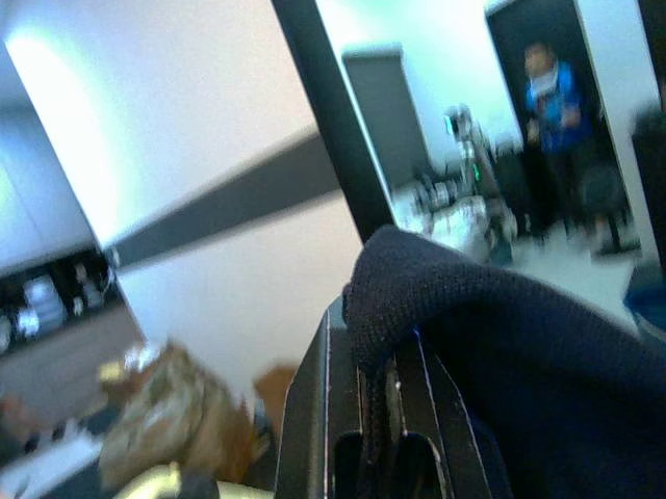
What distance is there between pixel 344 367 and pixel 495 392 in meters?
0.029

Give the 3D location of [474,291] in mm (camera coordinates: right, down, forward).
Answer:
(23, 7, 71)

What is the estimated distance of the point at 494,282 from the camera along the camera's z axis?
72mm

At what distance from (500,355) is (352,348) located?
0.027m

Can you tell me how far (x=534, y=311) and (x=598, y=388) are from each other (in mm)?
16

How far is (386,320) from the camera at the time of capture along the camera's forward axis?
0.231 feet

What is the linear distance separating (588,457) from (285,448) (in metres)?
0.053

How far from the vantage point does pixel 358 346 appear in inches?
2.85

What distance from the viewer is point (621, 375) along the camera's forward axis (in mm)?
70

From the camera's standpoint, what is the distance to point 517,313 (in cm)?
7.3

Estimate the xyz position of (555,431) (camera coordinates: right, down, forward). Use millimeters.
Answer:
(38, 32, 75)

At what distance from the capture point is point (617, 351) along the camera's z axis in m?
0.070

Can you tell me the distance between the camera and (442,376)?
70 mm

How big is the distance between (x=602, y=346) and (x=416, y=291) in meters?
0.033

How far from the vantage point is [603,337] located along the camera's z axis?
0.236 ft

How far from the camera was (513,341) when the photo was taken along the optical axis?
0.074 meters

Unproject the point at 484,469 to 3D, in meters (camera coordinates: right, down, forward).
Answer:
(0.021, 0.032, 0.061)
